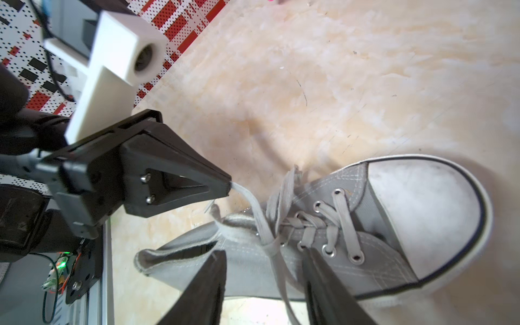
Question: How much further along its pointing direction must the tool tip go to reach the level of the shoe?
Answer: 1.0 inches in the pointing direction.

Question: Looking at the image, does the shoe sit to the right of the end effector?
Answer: Yes

